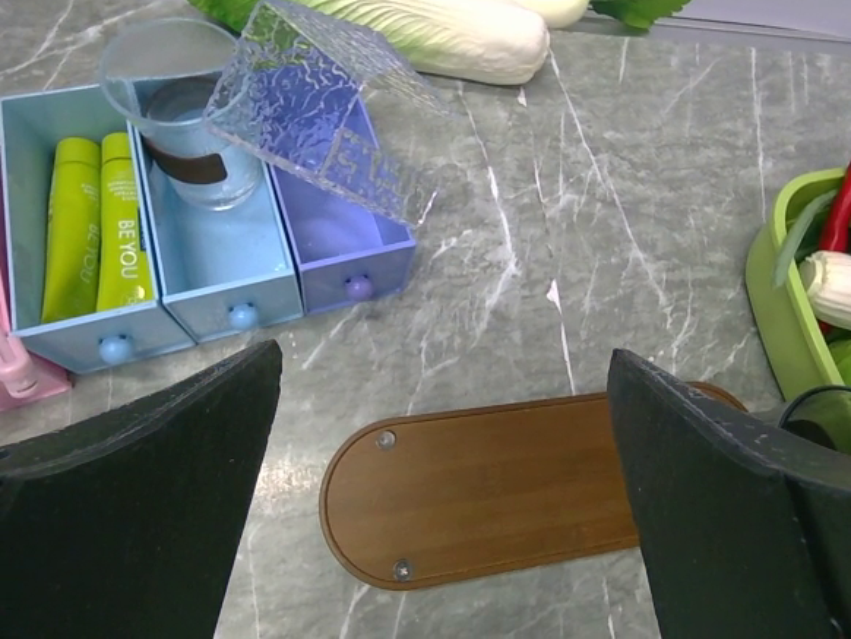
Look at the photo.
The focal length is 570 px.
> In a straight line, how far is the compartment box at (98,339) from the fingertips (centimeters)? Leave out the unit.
27.8
